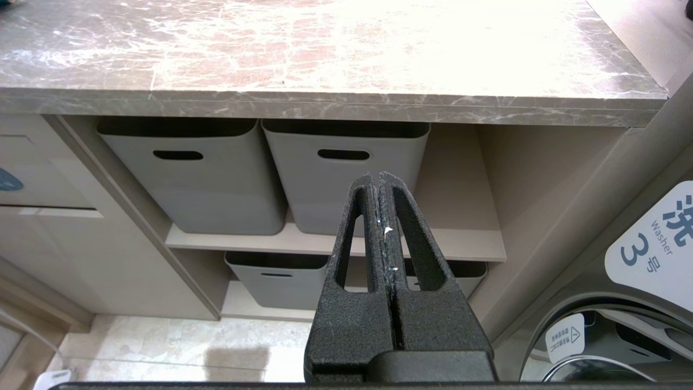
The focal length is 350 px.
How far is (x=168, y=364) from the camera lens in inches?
40.29

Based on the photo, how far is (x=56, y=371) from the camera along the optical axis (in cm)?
100.1

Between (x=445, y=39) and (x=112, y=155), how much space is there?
1.826 feet

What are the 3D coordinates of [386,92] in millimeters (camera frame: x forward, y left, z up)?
(368, -42, 111)

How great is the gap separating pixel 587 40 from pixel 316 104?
35.1 cm

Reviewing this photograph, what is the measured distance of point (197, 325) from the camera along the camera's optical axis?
1.092 m

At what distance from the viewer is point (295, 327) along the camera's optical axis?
108.6 centimetres

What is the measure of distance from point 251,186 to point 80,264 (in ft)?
1.802

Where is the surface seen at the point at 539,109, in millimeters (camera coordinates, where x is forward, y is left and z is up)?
(372, -207, 95)

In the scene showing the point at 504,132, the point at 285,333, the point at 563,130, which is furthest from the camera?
the point at 285,333

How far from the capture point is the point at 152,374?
3.304ft

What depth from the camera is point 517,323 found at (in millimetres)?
786

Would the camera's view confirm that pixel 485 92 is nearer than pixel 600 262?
Yes

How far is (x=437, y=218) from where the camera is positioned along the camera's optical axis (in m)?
0.781

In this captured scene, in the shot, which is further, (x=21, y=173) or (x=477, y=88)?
(x=21, y=173)

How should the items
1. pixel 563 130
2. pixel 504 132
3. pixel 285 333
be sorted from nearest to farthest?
pixel 563 130 → pixel 504 132 → pixel 285 333

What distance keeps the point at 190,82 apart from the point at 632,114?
486 mm

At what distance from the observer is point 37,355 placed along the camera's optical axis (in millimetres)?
1002

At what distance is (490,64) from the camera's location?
399mm

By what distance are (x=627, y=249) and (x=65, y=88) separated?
2.142 feet

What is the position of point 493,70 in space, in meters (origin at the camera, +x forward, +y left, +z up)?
(0.393, -0.166, 0.145)

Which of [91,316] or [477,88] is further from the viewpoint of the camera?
[91,316]

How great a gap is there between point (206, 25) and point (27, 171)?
405mm
